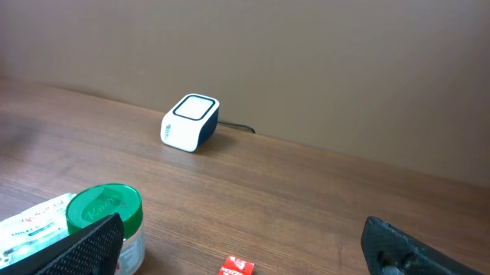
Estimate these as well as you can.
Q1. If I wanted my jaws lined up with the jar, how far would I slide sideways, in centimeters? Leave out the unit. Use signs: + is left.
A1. 13.5

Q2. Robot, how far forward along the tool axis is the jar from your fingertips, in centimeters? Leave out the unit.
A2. 12.6

